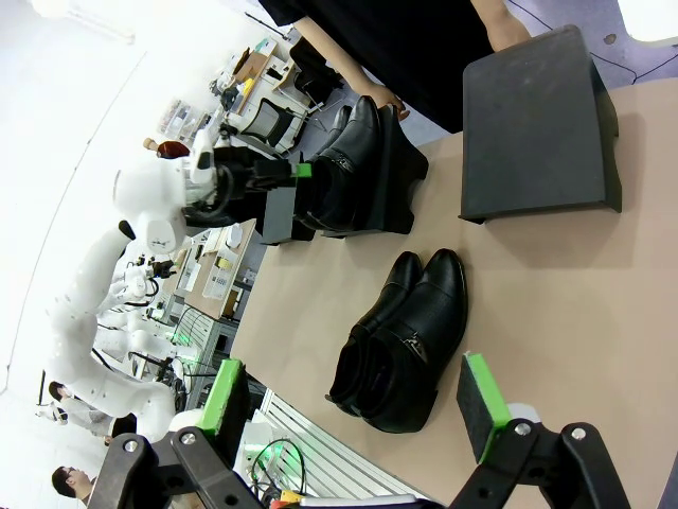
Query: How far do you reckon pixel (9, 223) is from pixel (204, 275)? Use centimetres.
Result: roughly 331.3 centimetres
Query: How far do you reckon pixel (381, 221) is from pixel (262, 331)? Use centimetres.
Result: roughly 55.6 centimetres
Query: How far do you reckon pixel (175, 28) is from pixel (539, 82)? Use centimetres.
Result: roughly 529.0 centimetres
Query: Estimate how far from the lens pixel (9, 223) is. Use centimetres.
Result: roughly 337.6 centimetres
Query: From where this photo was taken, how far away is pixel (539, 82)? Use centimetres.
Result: roughly 40.7 centimetres
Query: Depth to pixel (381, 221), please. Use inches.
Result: roughly 26.1 inches
